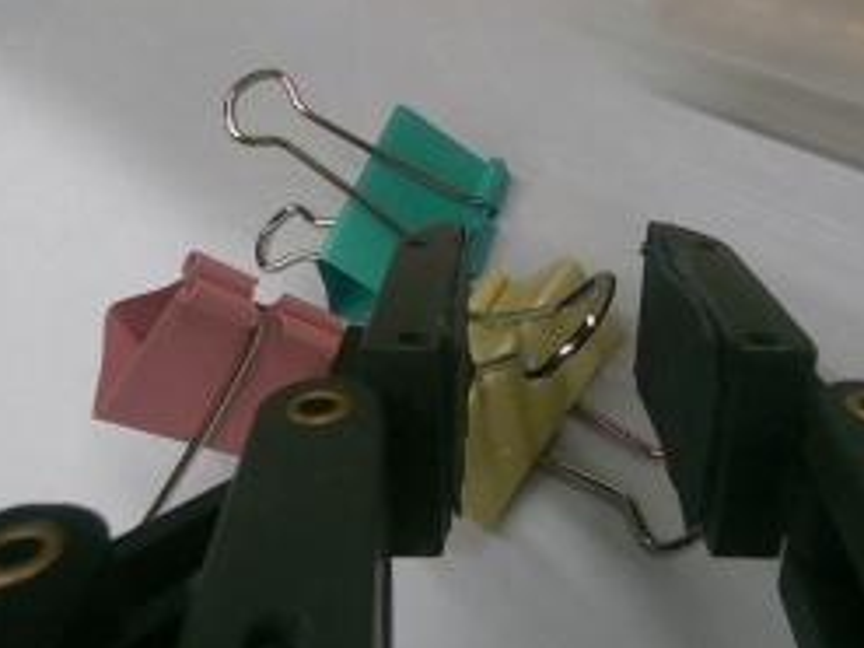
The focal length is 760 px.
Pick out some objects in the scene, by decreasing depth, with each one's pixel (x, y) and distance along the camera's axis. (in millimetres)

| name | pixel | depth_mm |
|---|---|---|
| teal binder clip | [418, 176] | 152 |
| yellow binder clip | [540, 341] | 121 |
| yellow plastic object | [512, 418] | 119 |
| pink binder clip | [194, 359] | 108 |

